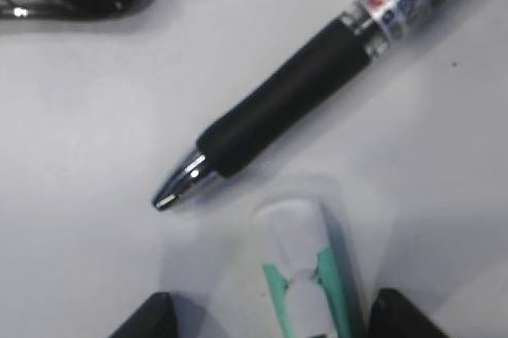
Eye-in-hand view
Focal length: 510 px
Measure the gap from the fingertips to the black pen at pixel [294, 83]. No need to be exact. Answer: Approximately 52 mm.
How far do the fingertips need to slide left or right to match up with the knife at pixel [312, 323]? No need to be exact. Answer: Right 9 mm.
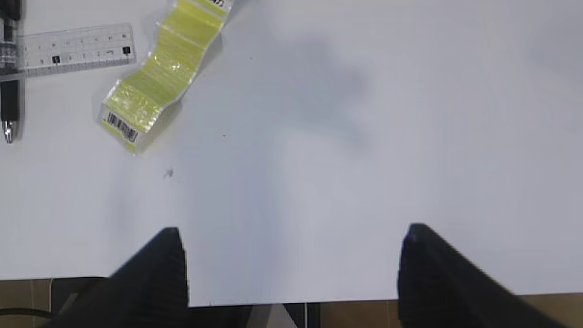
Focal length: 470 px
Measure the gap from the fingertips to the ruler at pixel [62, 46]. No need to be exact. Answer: Approximately 300 mm.
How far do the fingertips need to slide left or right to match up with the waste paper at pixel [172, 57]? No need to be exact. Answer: Left 80 mm.
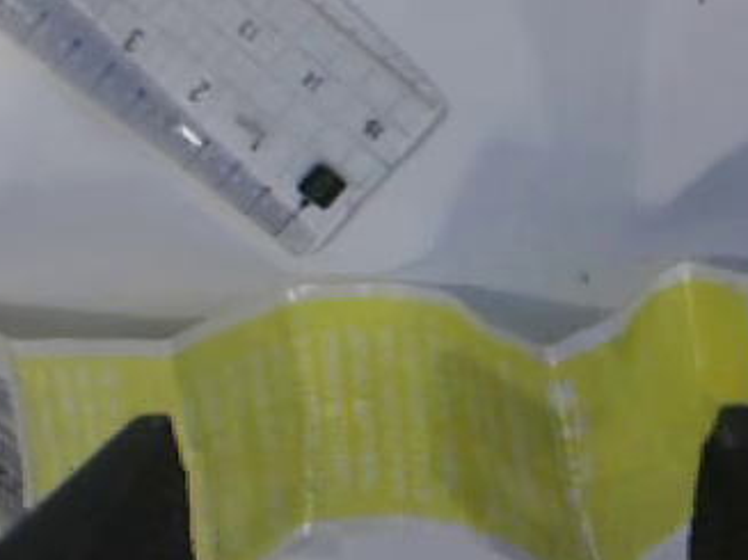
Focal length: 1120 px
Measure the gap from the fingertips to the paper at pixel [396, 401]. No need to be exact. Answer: Approximately 33 mm.
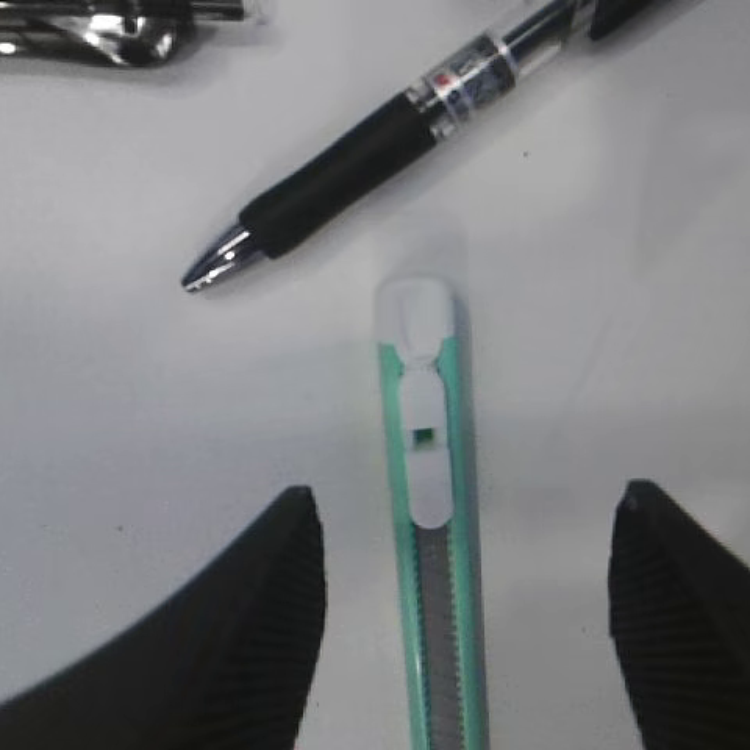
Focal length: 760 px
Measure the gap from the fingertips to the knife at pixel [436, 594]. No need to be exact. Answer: Approximately 50 mm.
